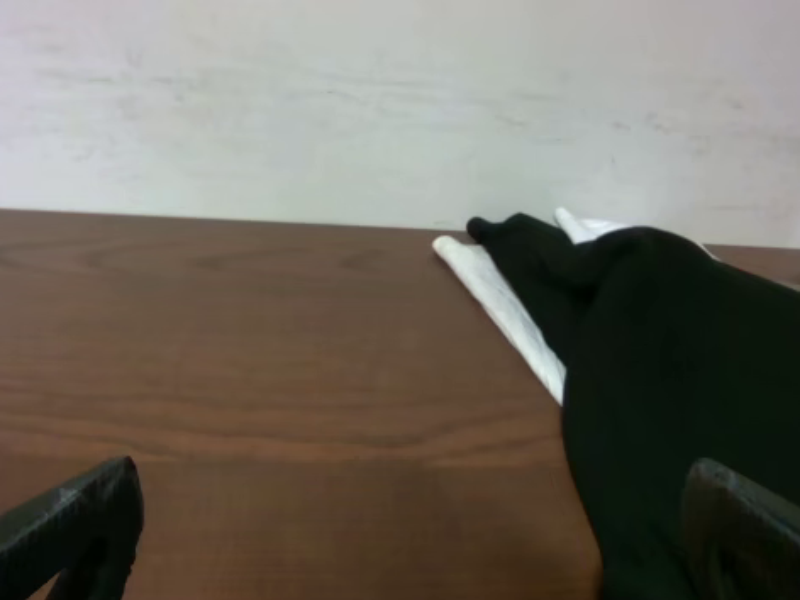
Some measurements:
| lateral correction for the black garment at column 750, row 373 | right |
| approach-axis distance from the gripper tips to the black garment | 24.7 centimeters |
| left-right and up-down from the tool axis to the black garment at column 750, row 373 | right 23.0 centimeters / down 12.7 centimeters |
